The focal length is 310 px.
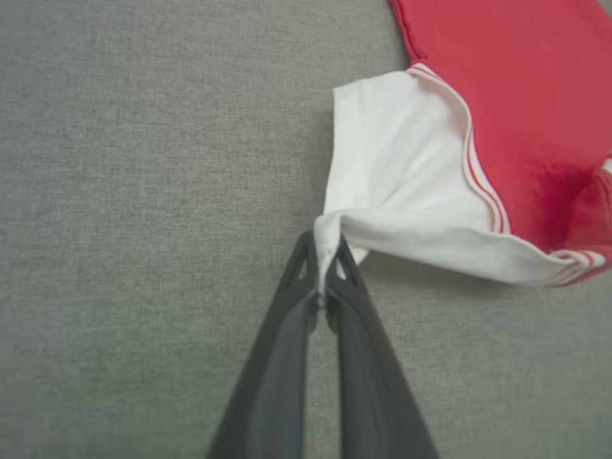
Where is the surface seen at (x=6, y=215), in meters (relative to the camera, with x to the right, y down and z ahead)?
(-0.116, -0.005, 0.117)

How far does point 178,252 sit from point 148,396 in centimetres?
5.3

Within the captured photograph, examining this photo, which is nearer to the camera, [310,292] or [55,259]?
[310,292]

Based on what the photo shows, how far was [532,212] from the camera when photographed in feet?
0.60

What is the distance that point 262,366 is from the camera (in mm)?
61

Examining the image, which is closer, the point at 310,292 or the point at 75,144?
the point at 310,292

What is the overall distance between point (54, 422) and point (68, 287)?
0.05 m

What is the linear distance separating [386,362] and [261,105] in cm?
14.2

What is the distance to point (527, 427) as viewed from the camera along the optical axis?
0.15 metres

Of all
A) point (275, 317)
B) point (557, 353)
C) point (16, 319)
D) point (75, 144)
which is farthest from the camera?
point (557, 353)

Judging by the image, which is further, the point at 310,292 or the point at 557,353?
the point at 557,353

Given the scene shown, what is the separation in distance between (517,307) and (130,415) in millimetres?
184

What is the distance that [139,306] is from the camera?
0.394 ft

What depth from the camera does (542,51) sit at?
0.843 feet

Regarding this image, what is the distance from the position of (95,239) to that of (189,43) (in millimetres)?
117

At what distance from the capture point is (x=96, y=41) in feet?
0.50

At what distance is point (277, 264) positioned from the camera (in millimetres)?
138

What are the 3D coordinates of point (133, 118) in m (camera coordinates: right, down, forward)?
(-0.080, -0.052, 0.143)

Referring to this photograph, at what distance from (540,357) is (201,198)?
0.19 metres

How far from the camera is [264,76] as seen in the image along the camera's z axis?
17.0 centimetres

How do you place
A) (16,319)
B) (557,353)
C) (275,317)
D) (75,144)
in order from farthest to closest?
(557,353) > (75,144) > (16,319) > (275,317)

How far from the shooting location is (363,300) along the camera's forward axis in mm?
77

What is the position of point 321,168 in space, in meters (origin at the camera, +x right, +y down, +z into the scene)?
(0.008, -0.031, 0.158)
